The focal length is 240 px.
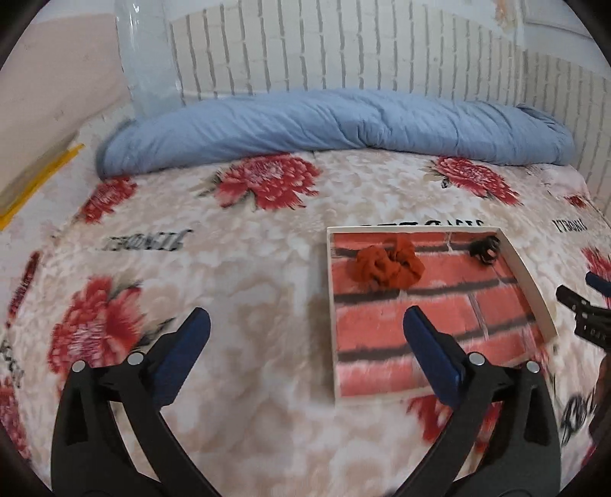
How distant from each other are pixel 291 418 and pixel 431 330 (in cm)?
17.9

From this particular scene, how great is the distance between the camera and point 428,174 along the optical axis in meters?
0.528

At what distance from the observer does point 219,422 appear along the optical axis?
17.9cm

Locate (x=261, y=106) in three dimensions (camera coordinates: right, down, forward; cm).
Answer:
(-13.1, -41.4, 62.1)

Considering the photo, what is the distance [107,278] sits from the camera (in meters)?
0.324

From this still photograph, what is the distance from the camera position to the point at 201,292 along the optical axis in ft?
1.005

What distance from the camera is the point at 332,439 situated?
0.168 metres

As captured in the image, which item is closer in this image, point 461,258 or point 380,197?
point 461,258

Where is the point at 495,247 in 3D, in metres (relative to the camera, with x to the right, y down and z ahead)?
(0.306, 0.007, 0.290)

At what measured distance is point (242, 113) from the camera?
1.996 ft

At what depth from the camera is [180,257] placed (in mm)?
358

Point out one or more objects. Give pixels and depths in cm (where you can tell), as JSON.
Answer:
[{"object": "clear plastic container", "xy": [147, 61]}, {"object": "flowered bedspread", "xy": [244, 291], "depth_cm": 30.4}, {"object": "white brick wall", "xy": [344, 46], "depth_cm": 72.2}, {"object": "black hair clip", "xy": [485, 249], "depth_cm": 29.8}, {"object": "rolled blue quilt", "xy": [336, 126], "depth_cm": 58.8}, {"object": "shallow white-rimmed tray", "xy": [531, 283]}]

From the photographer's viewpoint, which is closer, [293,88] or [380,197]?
[380,197]

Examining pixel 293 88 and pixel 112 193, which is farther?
pixel 293 88

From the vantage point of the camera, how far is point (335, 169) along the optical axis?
0.553 m

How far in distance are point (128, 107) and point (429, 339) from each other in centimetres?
124.4

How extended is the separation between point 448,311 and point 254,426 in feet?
0.880

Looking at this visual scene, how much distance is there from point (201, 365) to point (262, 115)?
62.5 centimetres
